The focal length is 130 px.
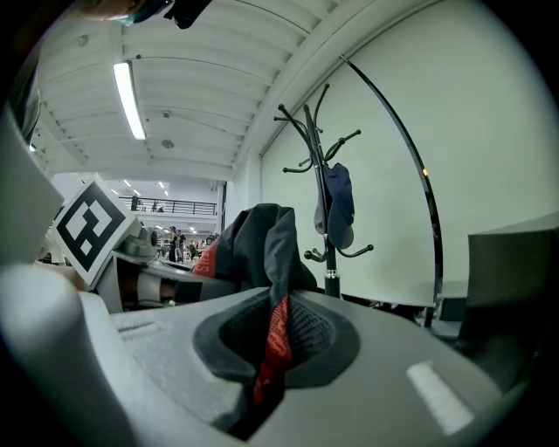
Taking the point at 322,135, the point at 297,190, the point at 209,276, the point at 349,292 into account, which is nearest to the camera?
the point at 209,276

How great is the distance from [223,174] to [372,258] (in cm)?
321.3

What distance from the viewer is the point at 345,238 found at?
1.236 ft

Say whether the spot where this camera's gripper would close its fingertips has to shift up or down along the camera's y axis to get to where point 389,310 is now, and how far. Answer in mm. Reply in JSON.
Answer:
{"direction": "down", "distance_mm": 556}

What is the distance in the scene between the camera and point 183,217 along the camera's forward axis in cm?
651.5

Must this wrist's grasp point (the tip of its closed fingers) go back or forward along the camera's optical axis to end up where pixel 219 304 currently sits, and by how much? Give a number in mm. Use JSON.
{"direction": "back", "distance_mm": 35}

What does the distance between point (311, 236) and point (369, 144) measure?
73.9 cm

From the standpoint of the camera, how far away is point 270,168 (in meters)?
1.73

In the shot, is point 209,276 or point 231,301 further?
point 209,276

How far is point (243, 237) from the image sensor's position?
132 mm

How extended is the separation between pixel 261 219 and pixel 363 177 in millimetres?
762

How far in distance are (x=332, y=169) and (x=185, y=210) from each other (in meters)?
8.45

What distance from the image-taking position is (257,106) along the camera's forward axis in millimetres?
1466

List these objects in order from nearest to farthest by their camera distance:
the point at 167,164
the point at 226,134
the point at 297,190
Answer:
the point at 297,190 → the point at 226,134 → the point at 167,164

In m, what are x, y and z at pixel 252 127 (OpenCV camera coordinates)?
(-0.411, -1.411, 1.693)

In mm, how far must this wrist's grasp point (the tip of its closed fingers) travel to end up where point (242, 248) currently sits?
48

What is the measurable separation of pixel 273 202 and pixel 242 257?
1.49 metres

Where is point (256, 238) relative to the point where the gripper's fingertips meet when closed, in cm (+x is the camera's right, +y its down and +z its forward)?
(-1.7, -3.7, 2.3)

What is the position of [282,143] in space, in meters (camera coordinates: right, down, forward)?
(0.025, -0.984, 1.495)

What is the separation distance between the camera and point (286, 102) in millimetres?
1200

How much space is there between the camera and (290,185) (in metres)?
1.29

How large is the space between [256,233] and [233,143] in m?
2.66

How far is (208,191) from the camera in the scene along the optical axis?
23.161ft

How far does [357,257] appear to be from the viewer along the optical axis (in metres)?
0.67

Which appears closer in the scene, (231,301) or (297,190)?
(231,301)

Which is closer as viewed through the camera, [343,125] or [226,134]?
[343,125]

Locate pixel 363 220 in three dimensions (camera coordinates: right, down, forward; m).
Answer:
(0.458, -0.012, 0.655)
